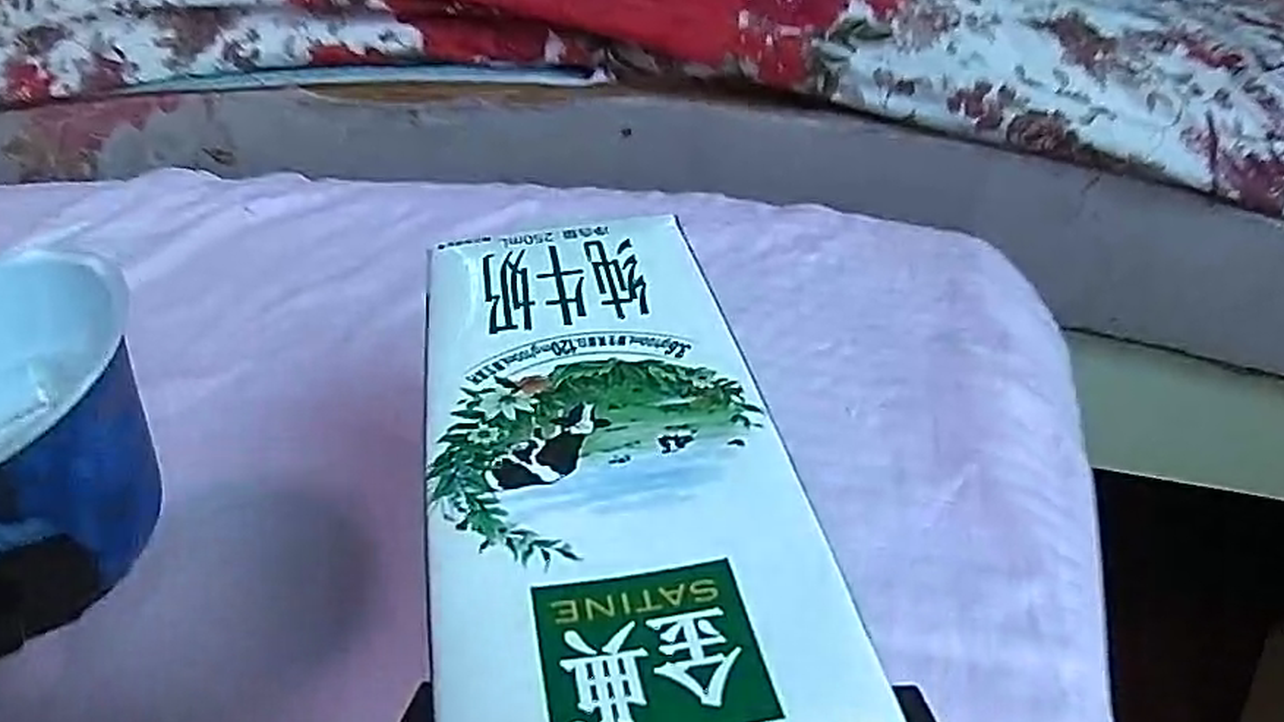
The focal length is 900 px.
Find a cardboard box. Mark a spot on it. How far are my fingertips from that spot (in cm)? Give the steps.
Where the fingertips would meet: pixel (670, 720), depth ≈ 12.9 cm
Cardboard box: pixel (666, 713), depth ≈ 9.7 cm
Forward = object depth - fingertip depth = 9.7 - 12.9 = -3.2 cm
Right of the fingertips ≈ -0.1 cm
Down from the fingertips ≈ -1.0 cm
Straight-line distance = √(forward² + right² + down²) = √((-3.2)² + (-0.1)² + (-1.0)²) = 3.4 cm
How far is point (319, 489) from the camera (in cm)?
24.9
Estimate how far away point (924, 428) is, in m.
0.27
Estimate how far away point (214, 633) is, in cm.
21.0
